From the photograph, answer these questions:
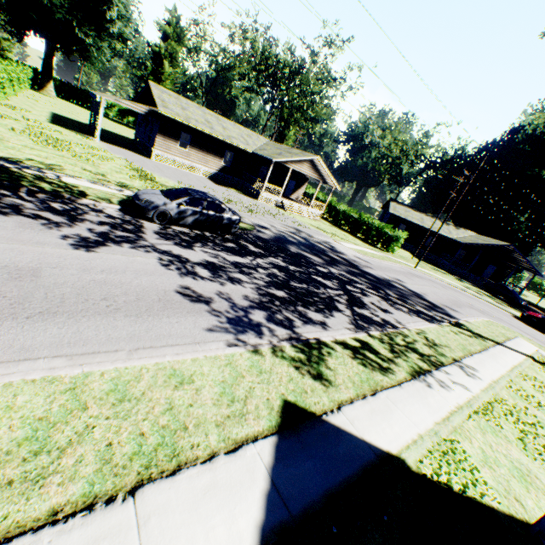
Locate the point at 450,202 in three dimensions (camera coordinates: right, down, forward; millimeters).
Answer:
(34227, -13543, 52531)

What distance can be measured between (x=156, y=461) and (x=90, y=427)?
39.3 inches

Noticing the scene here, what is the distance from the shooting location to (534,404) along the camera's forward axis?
1007 centimetres

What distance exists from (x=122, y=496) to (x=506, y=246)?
4862 centimetres

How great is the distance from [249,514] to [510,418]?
9.23m

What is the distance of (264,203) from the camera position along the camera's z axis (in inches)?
1193

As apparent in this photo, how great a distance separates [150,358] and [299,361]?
3.42 metres

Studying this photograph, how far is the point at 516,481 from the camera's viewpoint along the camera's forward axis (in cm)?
603

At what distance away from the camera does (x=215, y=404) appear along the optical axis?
4707 millimetres

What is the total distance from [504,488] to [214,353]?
6715mm

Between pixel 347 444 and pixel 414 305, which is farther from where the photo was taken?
pixel 414 305

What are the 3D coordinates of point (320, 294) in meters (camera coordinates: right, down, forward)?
(2.07, 0.94, 11.73)

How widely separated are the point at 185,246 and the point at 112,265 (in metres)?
3.40

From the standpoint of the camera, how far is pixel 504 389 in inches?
402

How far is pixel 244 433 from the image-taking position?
443 cm

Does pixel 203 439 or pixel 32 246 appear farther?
pixel 32 246

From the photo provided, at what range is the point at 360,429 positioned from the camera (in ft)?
18.0

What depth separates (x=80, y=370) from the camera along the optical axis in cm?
433

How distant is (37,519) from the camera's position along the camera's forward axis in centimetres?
274

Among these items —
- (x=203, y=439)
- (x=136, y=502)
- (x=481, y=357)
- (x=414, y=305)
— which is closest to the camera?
(x=136, y=502)

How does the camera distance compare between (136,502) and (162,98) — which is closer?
(136,502)

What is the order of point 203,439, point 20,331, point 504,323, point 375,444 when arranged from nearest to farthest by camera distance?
point 203,439
point 20,331
point 375,444
point 504,323

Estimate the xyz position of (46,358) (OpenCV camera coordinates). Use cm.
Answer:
(-366, 139, 441)
